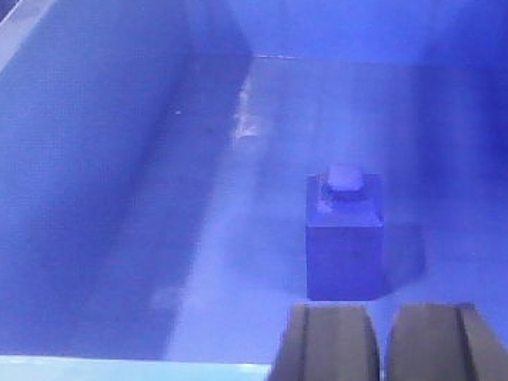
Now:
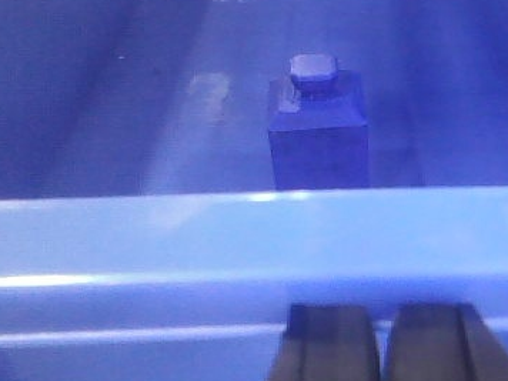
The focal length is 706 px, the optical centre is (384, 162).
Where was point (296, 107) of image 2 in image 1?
[329, 208]
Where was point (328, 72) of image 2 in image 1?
[357, 185]
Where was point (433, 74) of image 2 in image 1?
[442, 152]
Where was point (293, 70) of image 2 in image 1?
[328, 179]
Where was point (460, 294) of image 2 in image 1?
out of view
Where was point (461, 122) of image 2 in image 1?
[462, 202]
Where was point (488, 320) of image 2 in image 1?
out of view
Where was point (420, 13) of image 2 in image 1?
[436, 87]
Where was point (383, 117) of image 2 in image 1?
[396, 192]
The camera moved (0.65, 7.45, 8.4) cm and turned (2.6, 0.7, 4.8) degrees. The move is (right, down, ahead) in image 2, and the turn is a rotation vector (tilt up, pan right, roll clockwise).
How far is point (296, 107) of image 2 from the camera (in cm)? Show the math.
In image 1: (329, 208)
Lens distortion: small
Corrected for the turn = (329, 208) rotated by (-2.6, -0.7, -4.8) degrees = (325, 245)
Shift in y = 245 − 107 = 138 px
Pixels from centre = 245 − 162 = 83 px
Depth = (focal length × move down − pixels from centre × move ahead) ÷ shift = (706 × 7.45 − 83 × 8.4) ÷ 138 = (5259.7 − 697.2) ÷ 138 = 4562.5 ÷ 138 = 33.1 cm
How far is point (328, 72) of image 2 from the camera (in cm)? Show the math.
In image 1: (357, 185)
Lens distortion: small
Corrected for the turn = (357, 185) rotated by (-2.6, -0.7, -4.8) degrees = (352, 220)
Shift in y = 220 − 72 = 148 px
Pixels from centre = 220 − 162 = 58 px
Depth = (focal length × move down − pixels from centre × move ahead) ÷ shift = (706 × 7.45 − 58 × 8.4) ÷ 148 = (5259.7 − 487.2) ÷ 148 = 4772.5 ÷ 148 = 32.2 cm
